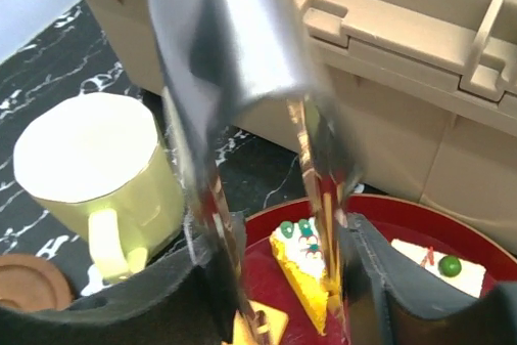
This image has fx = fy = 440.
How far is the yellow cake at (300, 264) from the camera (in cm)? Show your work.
True span ≈ 7.8 cm
Opposite edges: (290, 221), (317, 330)
Span in pixels = √((317 - 290)² + (330 - 221)²) = 112 px
Distance = focal length · true span / span in pixels = 440 · 7.8 / 112 = 30.6 cm
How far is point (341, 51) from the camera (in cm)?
22.8
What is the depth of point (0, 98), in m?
0.438
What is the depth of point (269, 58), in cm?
7.8
